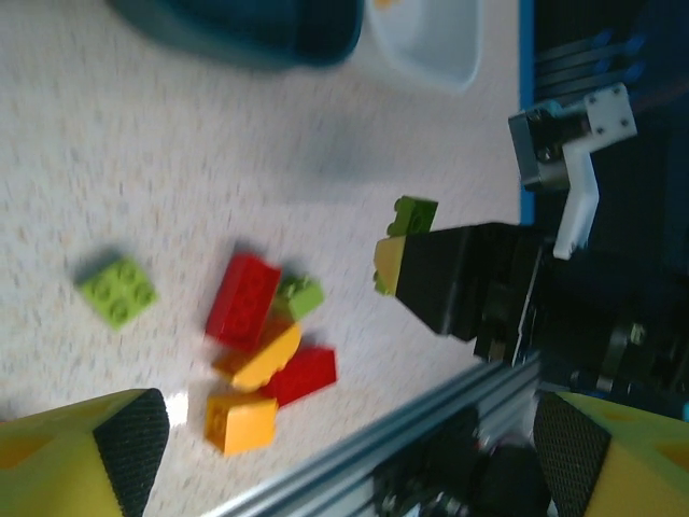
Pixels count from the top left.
Operator: Which way would a fan aimed from the red lego @ column 248, row 290 at the green lego @ column 121, row 291 push the air, left or right as seen by the camera?
Robot: left
Operator: Is pulling the green lego @ column 121, row 291 to the left in the photo a way to move it away from the red lego @ column 248, row 290?
Robot: yes
